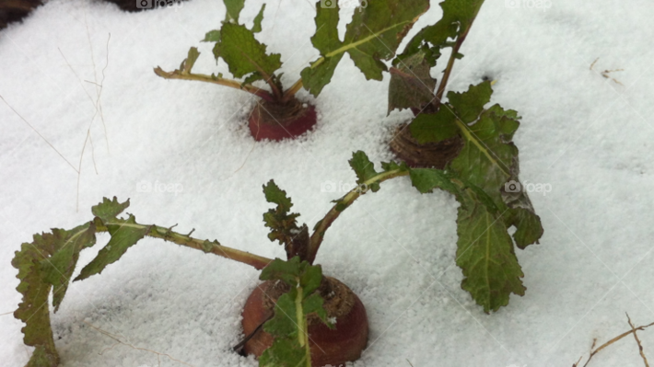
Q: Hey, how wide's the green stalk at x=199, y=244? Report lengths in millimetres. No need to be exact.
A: The green stalk at x=199, y=244 measures 7 mm across.
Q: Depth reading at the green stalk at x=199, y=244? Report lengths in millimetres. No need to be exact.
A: The picture puts the green stalk at x=199, y=244 at a depth of 505 mm.
